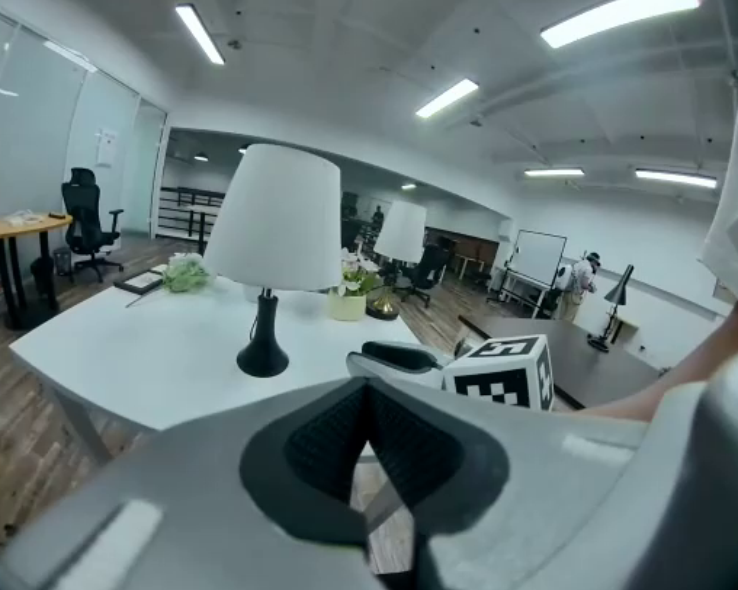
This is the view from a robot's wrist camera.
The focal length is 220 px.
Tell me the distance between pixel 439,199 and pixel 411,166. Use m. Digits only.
1.683
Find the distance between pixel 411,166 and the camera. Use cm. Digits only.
362.4
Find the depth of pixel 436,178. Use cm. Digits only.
384.3
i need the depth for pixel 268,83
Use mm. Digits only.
2440
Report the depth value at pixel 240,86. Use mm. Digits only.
2357
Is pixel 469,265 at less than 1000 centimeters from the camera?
yes
